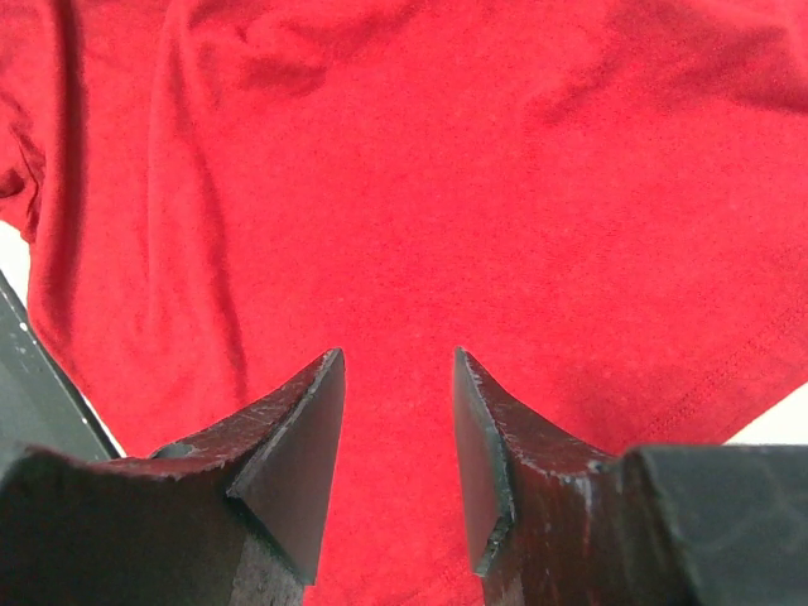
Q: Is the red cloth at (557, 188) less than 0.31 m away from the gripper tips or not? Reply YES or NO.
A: YES
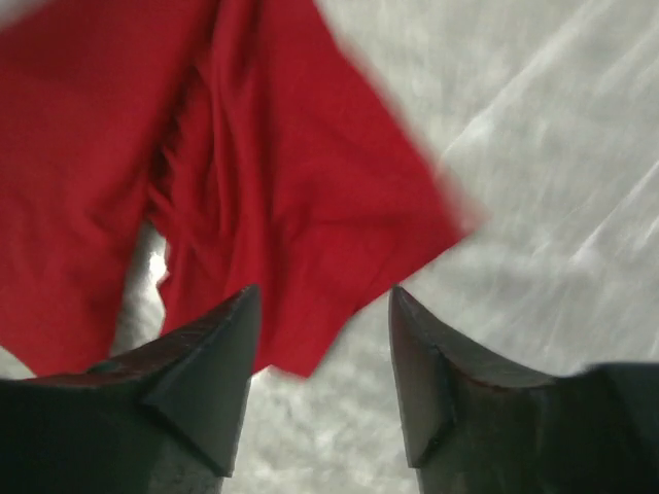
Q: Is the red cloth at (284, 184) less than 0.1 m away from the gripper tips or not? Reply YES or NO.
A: NO
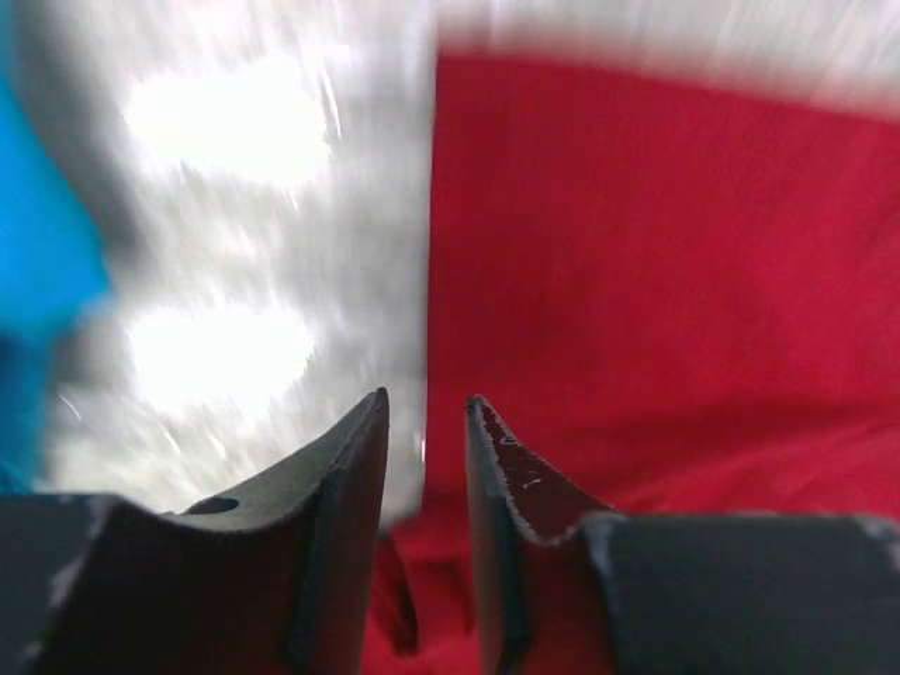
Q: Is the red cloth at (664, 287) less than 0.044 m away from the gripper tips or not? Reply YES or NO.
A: NO
